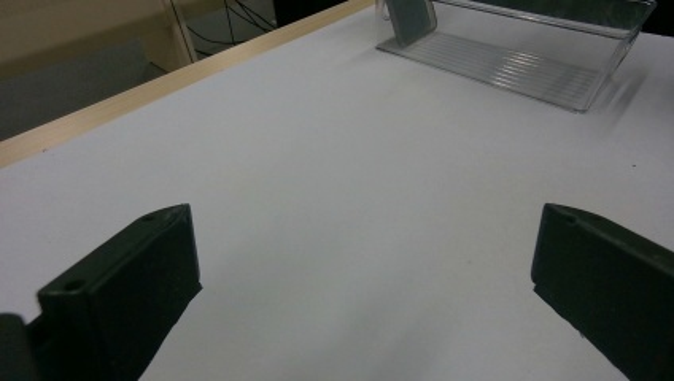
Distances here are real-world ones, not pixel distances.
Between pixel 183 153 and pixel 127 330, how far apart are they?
27.7cm

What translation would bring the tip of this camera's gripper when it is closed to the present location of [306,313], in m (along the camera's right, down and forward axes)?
(-0.028, 0.064, 0.088)

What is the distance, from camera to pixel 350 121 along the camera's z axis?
0.339 metres

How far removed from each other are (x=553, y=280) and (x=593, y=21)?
0.394m

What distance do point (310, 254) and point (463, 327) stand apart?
10.2 cm

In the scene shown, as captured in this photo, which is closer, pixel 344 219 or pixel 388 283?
pixel 388 283

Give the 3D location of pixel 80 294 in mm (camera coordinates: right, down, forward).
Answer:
(-40, 16, 54)

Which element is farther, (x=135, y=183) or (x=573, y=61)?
(x=573, y=61)

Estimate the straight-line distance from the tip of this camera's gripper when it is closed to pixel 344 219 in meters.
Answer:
0.139

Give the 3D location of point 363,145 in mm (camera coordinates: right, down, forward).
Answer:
(24, -41, 312)

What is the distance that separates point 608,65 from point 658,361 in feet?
1.109

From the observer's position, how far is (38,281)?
0.222 meters

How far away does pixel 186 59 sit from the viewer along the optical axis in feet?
5.356

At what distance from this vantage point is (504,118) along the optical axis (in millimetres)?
335

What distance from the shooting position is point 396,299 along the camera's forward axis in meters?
0.207

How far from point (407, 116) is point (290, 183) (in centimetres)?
14.1

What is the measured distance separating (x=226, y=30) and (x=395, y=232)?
2.091 metres

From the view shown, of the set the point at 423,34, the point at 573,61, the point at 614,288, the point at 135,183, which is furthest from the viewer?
the point at 423,34

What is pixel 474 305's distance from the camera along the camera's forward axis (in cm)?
20.2

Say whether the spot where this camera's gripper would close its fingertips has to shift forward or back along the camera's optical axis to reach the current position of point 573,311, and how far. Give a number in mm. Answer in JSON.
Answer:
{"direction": "back", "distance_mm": 34}

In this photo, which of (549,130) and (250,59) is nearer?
(549,130)

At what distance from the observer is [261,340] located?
191mm

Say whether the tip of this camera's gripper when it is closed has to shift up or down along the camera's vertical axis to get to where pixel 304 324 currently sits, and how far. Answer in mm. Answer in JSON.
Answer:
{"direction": "down", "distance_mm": 69}

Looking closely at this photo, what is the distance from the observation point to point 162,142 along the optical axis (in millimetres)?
326

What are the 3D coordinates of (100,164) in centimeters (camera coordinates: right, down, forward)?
(-21.1, -2.4, 30.6)

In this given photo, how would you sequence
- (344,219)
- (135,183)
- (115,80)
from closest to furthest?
(344,219) → (135,183) → (115,80)

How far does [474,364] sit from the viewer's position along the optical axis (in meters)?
0.179
